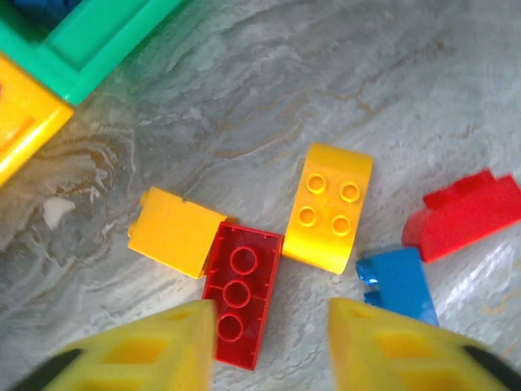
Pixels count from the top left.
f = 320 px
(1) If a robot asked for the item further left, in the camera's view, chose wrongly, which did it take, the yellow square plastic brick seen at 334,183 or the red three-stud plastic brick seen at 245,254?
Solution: the yellow square plastic brick
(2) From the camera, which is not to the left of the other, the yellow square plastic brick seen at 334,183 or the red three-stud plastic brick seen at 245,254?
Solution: the yellow square plastic brick
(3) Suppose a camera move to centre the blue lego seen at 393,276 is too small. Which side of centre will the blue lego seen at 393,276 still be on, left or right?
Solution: right
